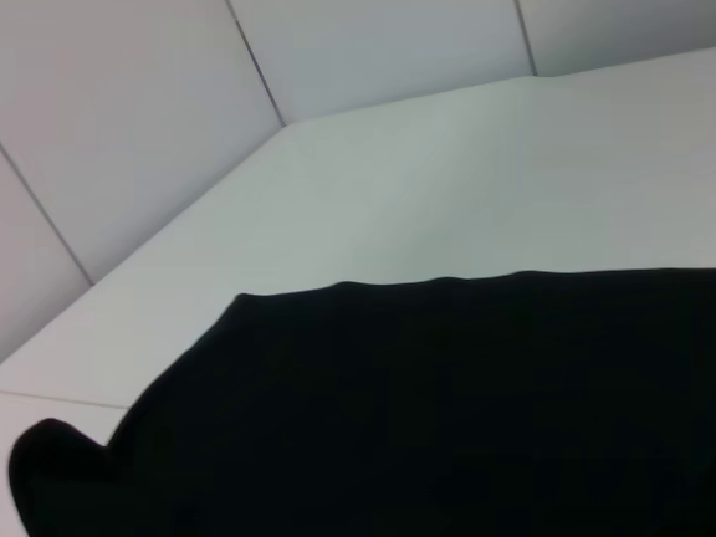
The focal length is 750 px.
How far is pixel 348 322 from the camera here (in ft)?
2.003

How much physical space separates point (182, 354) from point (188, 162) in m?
0.447

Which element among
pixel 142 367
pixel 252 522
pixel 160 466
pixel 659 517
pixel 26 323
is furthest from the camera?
pixel 26 323

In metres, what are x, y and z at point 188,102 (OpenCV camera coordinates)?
(-0.233, -0.228, 1.047)

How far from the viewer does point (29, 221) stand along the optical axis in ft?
2.883

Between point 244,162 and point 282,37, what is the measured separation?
0.617ft

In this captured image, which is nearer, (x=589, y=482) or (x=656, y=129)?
(x=589, y=482)

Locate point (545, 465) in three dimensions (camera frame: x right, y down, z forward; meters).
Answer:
(0.101, 0.106, 0.404)

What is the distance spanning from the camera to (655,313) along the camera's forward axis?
0.473 metres

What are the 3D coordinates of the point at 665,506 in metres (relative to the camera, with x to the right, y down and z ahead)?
(0.145, 0.112, 0.354)

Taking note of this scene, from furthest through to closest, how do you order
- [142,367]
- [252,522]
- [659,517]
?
[142,367]
[252,522]
[659,517]

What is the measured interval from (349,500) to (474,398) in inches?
3.91

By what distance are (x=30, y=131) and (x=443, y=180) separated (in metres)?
0.473

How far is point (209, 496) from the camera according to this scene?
0.494 m

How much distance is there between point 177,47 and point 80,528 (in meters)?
0.722

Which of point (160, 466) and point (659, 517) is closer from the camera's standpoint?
point (659, 517)

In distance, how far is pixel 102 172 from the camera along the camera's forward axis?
94.9 centimetres

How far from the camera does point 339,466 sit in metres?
0.468

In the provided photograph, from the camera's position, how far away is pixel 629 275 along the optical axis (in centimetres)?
51.8

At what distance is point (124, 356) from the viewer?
72.5 centimetres

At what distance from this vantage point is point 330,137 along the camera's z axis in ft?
3.501

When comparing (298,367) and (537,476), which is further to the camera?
(298,367)

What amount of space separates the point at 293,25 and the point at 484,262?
0.609 m
